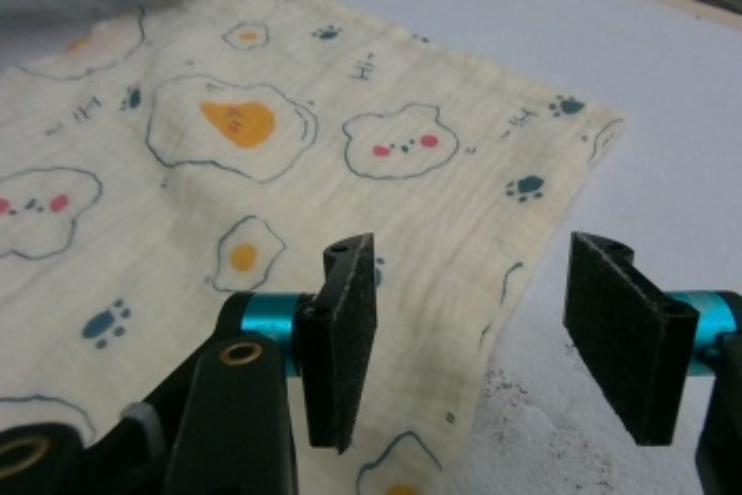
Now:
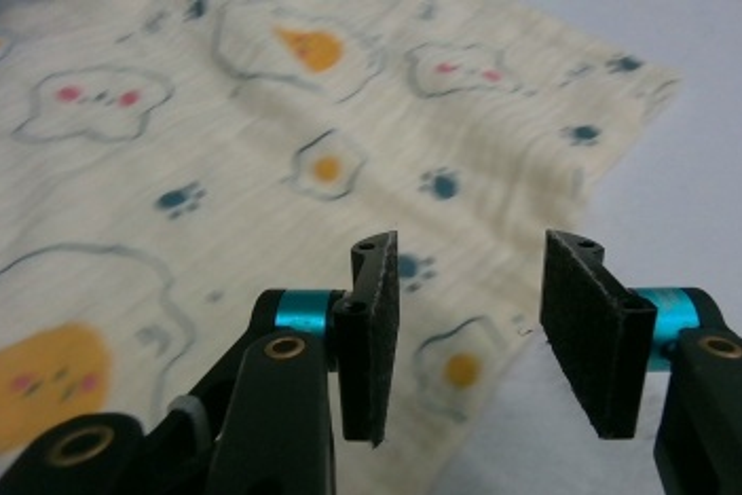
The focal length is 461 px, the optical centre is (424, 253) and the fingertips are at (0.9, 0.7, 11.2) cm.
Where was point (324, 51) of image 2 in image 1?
[255, 125]
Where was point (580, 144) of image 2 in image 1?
[522, 197]
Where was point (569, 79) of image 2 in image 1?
[512, 127]
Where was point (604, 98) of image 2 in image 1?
[548, 144]
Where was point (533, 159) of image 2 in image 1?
[473, 219]
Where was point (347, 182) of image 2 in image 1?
[265, 271]
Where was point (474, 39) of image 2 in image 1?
[412, 95]
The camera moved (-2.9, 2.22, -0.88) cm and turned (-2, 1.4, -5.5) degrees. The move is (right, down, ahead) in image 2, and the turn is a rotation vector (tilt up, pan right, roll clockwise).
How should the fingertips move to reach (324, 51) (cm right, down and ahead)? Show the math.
Match in image 1: (255, 125)
Lens distortion: small
With the camera's turn undone = (255, 125) rotated by (2, -1.4, 5.5) degrees = (254, 90)
Parallax in x = 254 - 324 = -70 px
Pixels from centre = 254 - 424 = -170 px
Depth = (focal length * move right - pixels from centre * move ahead) / parallax = (461 * (-2.9) - (-170) * (-0.88)) / (-70) = (-1336.9 - 149.6) / (-70) = -1486.5 / (-70) = 21.2 cm
Right of the camera = (x - centre x) * depth / focal length = (324 - 424) * 21.2 / 461 = -4.6 cm
Down from the camera = (y - centre y) * depth / focal length = (51 - 253) * 21.2 / 461 = -9.3 cm
From the fingertips = (right, down, depth) - fingertips = (-4.6, -9.3, 21.2) - (0.9, 0.7, 11.2) = (-5.5, -10.0, 10.0) cm
Would the fingertips close on that exact spot? no
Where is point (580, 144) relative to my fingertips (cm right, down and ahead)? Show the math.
Match in image 1: (522, 197)
Lens distortion: small
With the camera's turn undone = (522, 197) rotated by (2, -1.4, 5.5) degrees = (516, 190)
Parallax in x = 516 - 580 = -64 px
Pixels from centre = 516 - 424 = 92 px
Depth = (focal length * move right - pixels from centre * move ahead) / parallax = (461 * (-2.9) - 92 * (-0.88)) / (-64) = (-1336.9 - (-80.96)) / (-64) = -1255.94 / (-64) = 19.6 cm
Right of the camera = (x - centre x) * depth / focal length = (580 - 424) * 19.6 / 461 = 6.6 cm
Down from the camera = (y - centre y) * depth / focal length = (144 - 253) * 19.6 / 461 = -4.6 cm
From the fingertips = (right, down, depth) - fingertips = (6.6, -4.6, 19.6) - (0.9, 0.7, 11.2) = (5.7, -5.3, 8.4) cm
Would the fingertips close on that exact spot? no
